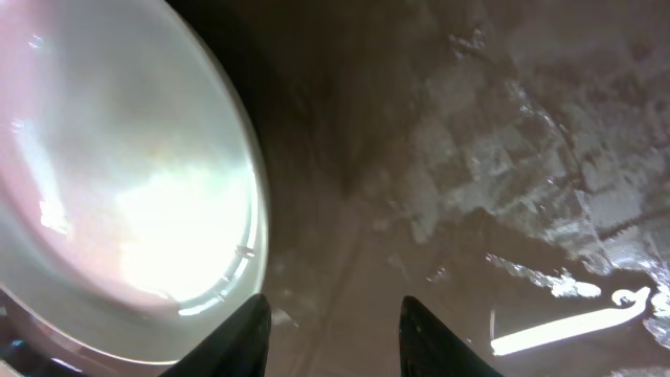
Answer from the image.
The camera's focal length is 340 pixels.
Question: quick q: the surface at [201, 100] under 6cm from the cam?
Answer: No

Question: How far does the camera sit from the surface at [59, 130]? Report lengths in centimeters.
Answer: Around 15.4cm

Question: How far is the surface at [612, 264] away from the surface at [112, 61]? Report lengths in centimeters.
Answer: Around 19.8cm

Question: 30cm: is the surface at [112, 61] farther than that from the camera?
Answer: No

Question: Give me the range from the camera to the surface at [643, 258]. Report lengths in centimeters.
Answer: Around 11.0cm

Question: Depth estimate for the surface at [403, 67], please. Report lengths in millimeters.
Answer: Around 111mm

